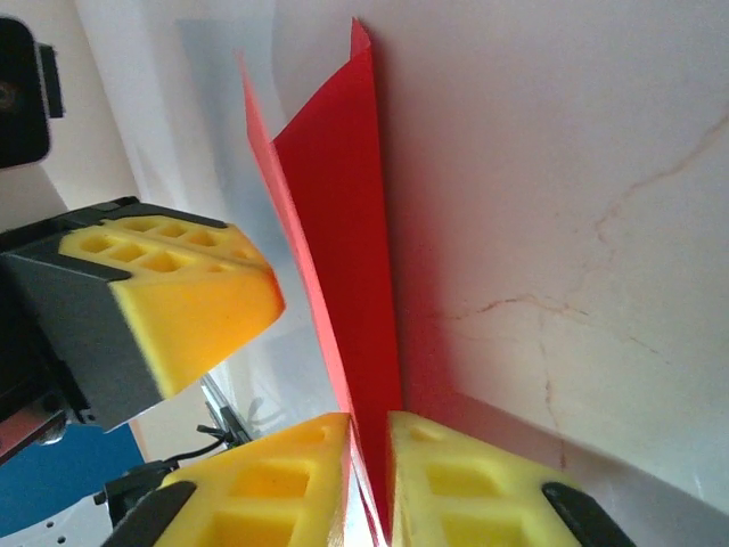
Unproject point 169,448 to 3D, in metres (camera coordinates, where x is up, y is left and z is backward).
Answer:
(-0.297, 0.328, -0.755)

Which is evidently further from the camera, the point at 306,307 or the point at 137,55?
the point at 137,55

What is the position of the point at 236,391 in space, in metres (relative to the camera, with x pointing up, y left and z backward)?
(-0.119, 0.128, -0.453)

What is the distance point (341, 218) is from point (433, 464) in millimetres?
58

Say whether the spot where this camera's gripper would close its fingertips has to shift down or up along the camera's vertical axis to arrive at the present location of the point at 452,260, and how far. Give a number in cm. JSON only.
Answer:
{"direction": "up", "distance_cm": 3.7}

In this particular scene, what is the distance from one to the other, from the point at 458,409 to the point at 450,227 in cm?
5.0

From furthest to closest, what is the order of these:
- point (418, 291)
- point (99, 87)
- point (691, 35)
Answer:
1. point (99, 87)
2. point (418, 291)
3. point (691, 35)

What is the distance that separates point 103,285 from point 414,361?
8.3 centimetres

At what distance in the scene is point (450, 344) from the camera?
0.110 metres

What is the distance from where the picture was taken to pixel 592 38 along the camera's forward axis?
0.196 feet

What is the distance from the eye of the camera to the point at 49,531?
0.379 meters

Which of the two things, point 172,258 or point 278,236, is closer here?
point 172,258

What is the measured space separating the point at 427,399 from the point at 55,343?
107mm

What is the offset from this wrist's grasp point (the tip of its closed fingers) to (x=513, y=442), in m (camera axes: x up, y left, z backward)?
(-0.005, -0.033, -0.008)

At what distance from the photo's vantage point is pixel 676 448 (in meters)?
0.068

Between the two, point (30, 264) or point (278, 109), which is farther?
point (278, 109)

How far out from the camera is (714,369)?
6.0 cm

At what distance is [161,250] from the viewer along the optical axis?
0.127 m

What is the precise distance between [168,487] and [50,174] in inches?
27.37

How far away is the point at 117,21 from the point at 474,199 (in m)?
0.393

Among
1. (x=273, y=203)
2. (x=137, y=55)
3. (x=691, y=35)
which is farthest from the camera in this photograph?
(x=137, y=55)

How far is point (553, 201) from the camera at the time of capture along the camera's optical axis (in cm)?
7.3

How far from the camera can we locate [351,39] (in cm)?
10.4

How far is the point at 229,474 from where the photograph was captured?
6.6 centimetres

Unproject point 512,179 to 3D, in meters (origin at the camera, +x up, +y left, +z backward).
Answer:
(0.017, -0.026, -0.079)

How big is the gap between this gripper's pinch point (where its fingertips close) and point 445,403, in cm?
3.4

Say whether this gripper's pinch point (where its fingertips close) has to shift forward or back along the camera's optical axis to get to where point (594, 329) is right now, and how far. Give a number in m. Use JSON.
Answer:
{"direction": "back", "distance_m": 0.020}
